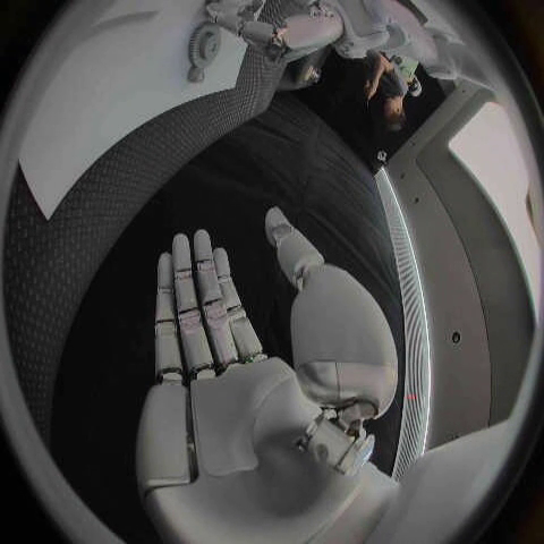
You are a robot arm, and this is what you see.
What's the range from the camera to the point at [383, 181]? 82.4 in
The point at [331, 249] vs the point at [176, 117], which is nearer the lens? The point at [176, 117]
Let me know the depth of the point at [176, 154]. 8.6 in
Which sits in front relative to the camera, the point at [239, 117] or the point at [387, 175]? The point at [239, 117]
How far is the point at [168, 129] from where the picture was taken? 6.5 in
Work out how far the point at [239, 117] is from the point at [331, 249]. 29.7 in
Can you estimate how far the point at [387, 175] is from the point at [176, 117]? 127.1 in
